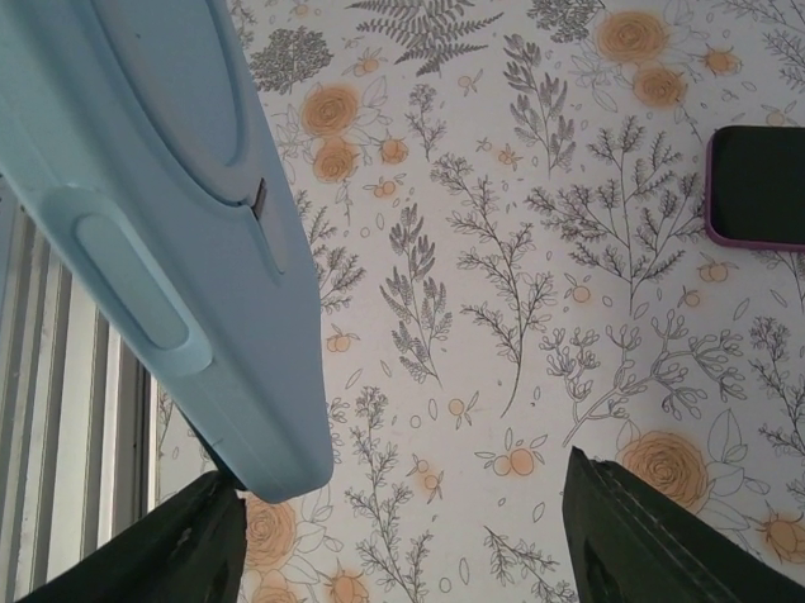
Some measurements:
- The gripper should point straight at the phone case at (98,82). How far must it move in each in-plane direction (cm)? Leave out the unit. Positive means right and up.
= [-3.2, 6.8]
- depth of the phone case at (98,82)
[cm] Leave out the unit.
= 5.4
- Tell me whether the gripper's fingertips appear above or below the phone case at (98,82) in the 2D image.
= below
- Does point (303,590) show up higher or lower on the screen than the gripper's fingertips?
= lower
